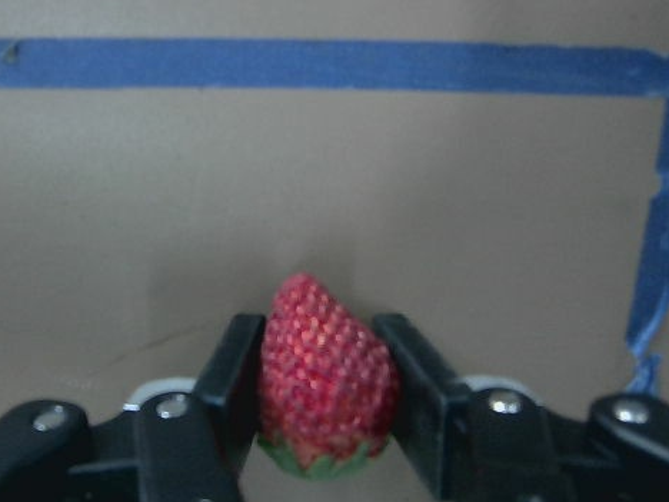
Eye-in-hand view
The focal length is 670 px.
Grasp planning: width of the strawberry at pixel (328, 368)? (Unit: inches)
1.1
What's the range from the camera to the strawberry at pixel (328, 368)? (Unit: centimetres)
12.8
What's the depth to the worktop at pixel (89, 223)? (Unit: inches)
5.7
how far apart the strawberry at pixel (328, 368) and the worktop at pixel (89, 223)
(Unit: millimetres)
59
